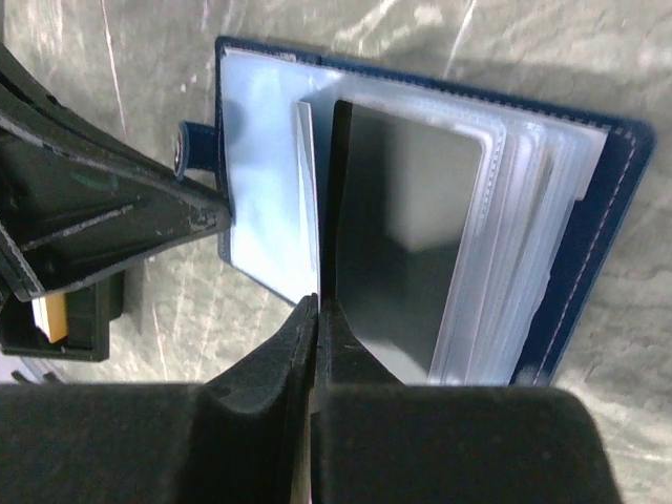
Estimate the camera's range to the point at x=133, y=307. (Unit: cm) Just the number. 34.1
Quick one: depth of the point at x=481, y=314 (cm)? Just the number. 12.4
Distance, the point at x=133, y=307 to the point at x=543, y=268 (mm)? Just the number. 306
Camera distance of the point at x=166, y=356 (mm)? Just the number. 327
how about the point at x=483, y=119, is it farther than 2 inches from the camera Yes
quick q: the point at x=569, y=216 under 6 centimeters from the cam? No
